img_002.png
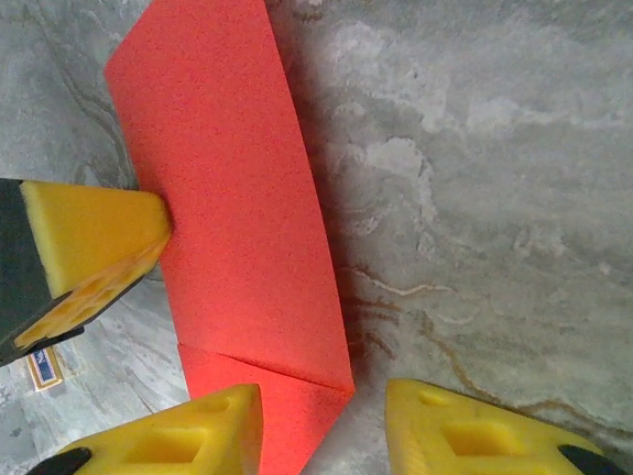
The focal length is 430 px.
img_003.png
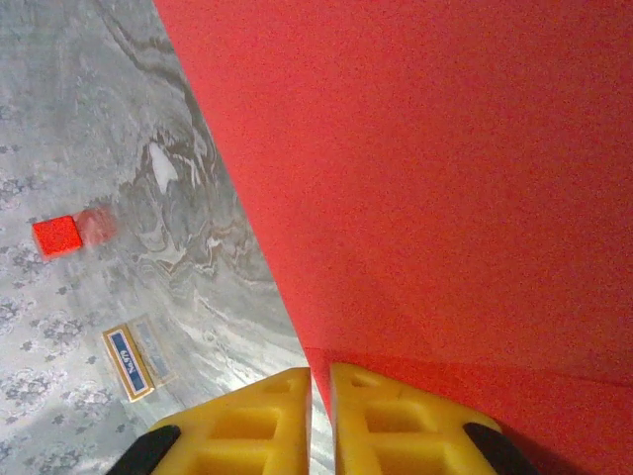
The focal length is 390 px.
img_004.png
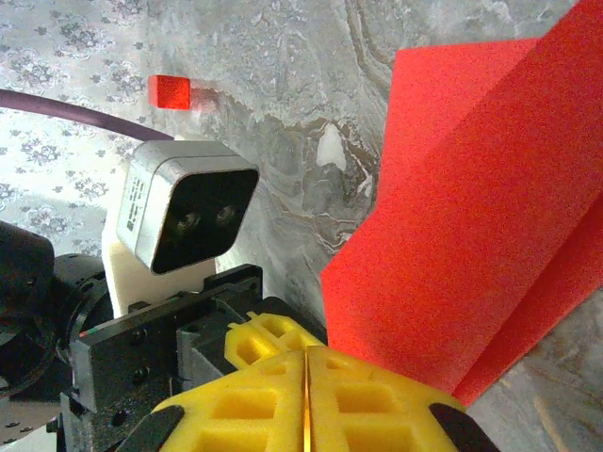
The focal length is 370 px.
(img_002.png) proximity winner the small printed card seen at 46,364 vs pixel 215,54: pixel 215,54
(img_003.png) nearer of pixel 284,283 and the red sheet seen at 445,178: red sheet seen at 445,178
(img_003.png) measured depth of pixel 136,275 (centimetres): 22.5
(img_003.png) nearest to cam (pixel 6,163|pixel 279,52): pixel 279,52
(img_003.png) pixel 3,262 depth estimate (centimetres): 55.4
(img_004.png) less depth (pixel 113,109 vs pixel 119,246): pixel 119,246
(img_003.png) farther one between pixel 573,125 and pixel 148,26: pixel 148,26
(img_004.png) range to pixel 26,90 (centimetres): 53.8
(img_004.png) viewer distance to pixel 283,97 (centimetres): 18.3
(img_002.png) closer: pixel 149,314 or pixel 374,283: pixel 374,283
